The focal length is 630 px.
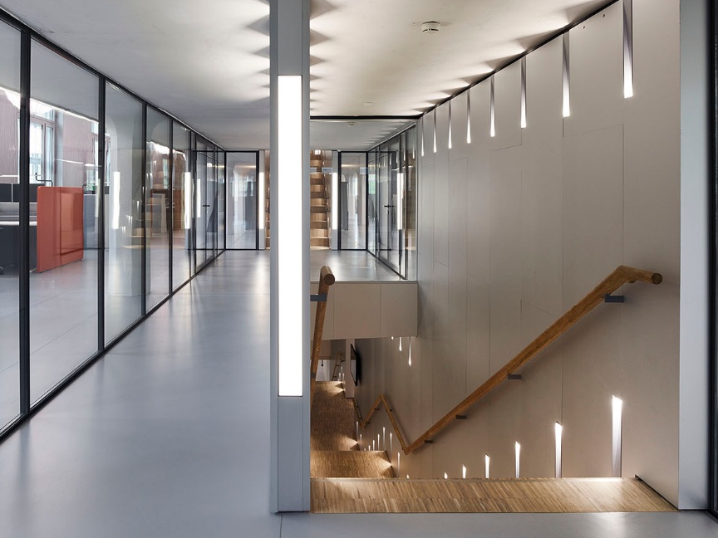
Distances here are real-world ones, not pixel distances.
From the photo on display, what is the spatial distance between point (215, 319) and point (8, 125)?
13.9 feet

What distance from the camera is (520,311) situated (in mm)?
5840

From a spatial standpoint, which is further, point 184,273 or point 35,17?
point 184,273

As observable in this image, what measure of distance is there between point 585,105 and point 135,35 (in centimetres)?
328

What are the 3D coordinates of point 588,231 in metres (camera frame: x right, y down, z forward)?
(1.54, -0.27, 4.39)

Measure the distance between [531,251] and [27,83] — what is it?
13.8 ft

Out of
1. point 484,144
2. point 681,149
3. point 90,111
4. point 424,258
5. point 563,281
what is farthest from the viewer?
point 424,258

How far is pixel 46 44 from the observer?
4698 mm

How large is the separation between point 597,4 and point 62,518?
4.23 m

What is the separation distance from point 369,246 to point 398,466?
5.25m

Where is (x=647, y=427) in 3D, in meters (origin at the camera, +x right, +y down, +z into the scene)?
(1.58, 0.86, 3.69)

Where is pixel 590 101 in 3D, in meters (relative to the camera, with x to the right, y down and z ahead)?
(1.55, -1.14, 4.31)

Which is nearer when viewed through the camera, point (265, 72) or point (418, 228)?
point (265, 72)

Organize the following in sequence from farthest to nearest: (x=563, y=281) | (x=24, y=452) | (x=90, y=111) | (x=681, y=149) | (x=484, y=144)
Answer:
(x=484, y=144)
(x=90, y=111)
(x=563, y=281)
(x=24, y=452)
(x=681, y=149)

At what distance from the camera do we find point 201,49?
4982mm

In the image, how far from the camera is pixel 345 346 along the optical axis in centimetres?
1931

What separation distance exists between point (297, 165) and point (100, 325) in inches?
155

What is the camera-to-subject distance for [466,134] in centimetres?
758

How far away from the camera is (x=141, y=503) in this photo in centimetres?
327

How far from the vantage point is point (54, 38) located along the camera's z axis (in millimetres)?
4585

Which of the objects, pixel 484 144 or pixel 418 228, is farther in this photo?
pixel 418 228

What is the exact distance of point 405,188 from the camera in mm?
11462

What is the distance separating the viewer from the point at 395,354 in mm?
12319
